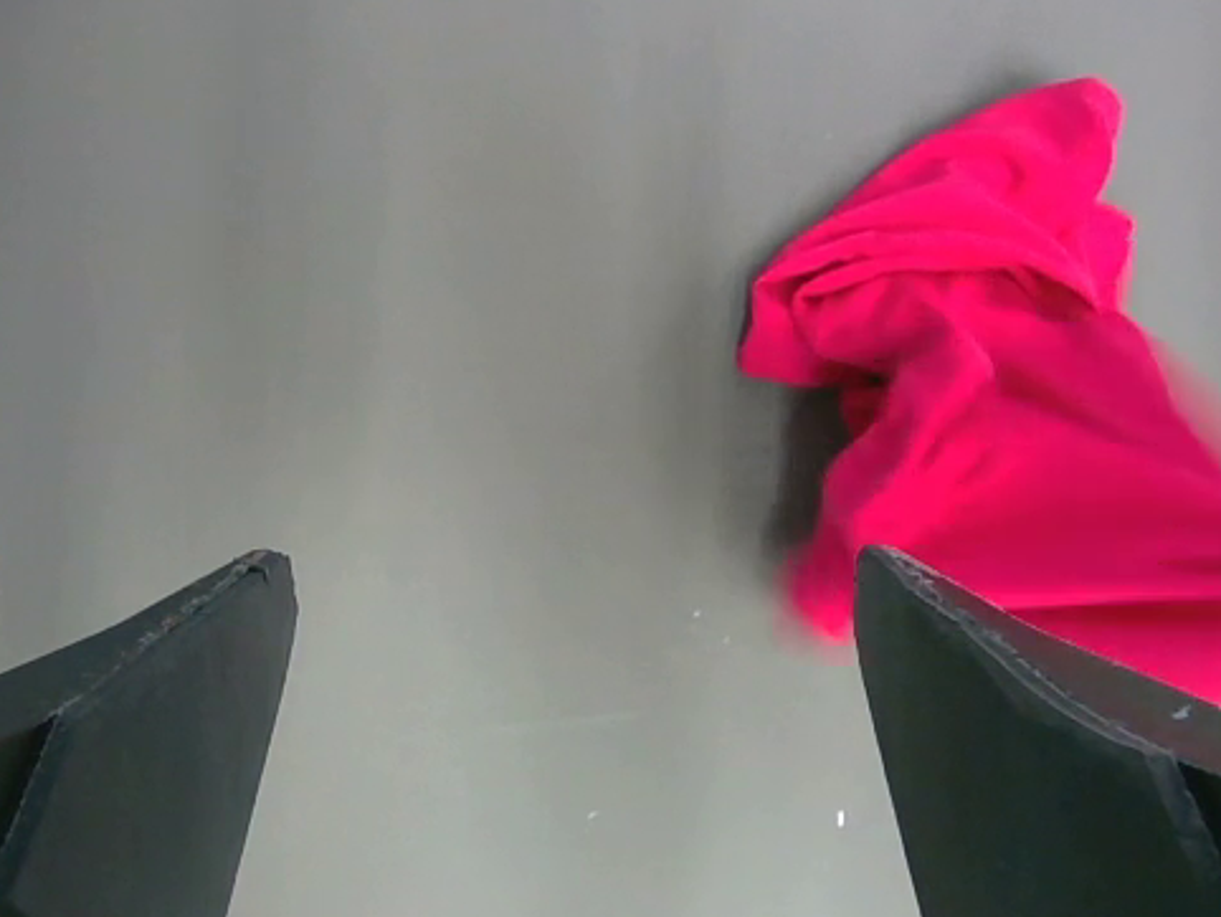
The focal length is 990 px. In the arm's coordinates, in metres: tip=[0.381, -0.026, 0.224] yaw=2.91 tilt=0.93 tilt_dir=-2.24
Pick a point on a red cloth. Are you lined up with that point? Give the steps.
Red cloth: pixel (1024, 454)
Where the gripper would land if lowered straight down: (278, 472)
Error right in the picture: about 0.282 m
Error up in the picture: about -0.001 m
Picture right, in the arm's axes = (cos(yaw), sin(yaw)) = (cos(2.91), sin(2.91)) = (-0.973, 0.230)
Picture up, in the arm's axes = (-sin(yaw), cos(yaw)) = (-0.230, -0.973)
Move = error right * picture right + error up * picture up = 0.282 * (-0.973, 0.230) + (-0.001) * (-0.230, -0.973) = (-0.274, 0.066) m
New position = tip + move = (0.381, -0.026) + (-0.274, 0.066) = (0.107, 0.040) m
Length of the move = sqrt((-0.274)^2 + 0.066^2) = 0.282 m
Lined up (within 0.02 m)? 0.282 >= 0.02, so no
